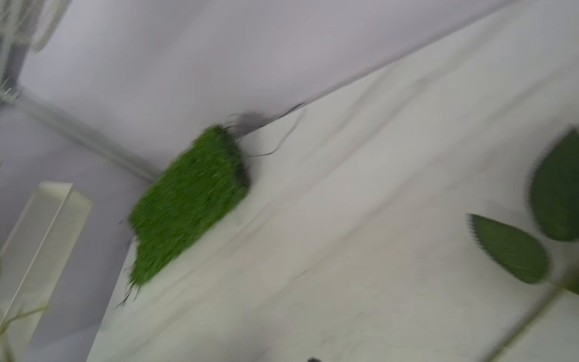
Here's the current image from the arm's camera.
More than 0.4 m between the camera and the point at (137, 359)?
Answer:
yep
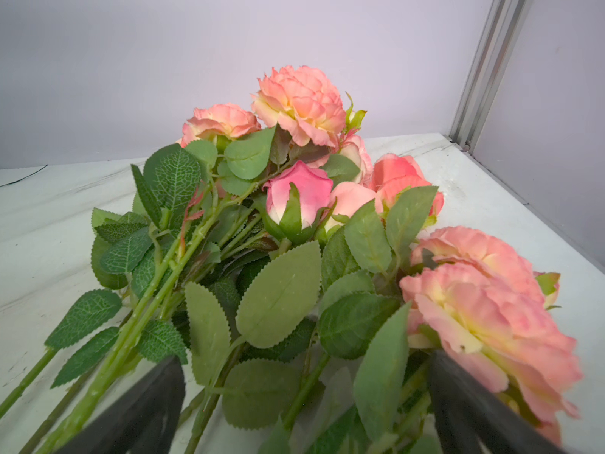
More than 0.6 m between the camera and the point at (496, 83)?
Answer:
nope
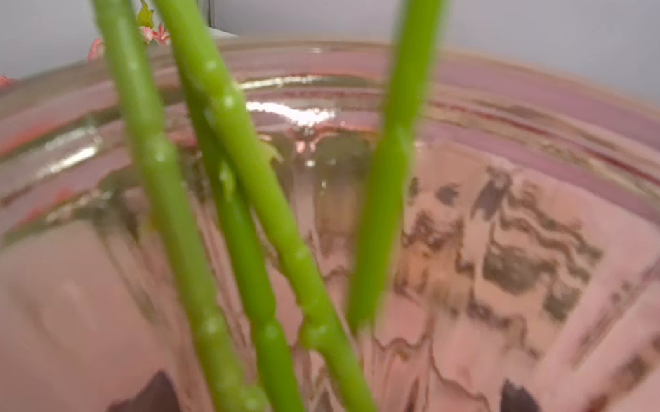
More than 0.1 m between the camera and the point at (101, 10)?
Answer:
nope
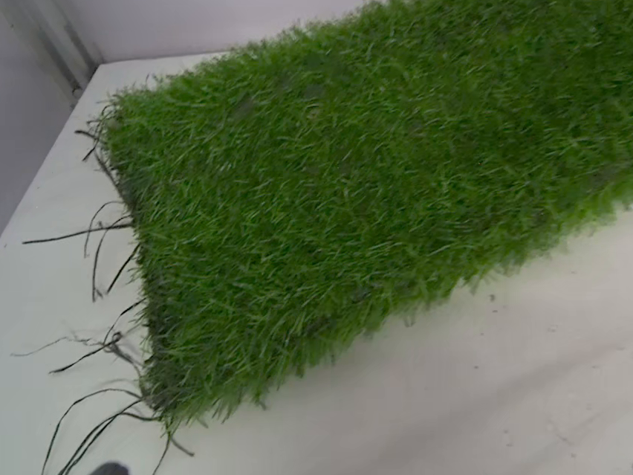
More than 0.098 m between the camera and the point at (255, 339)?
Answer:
yep
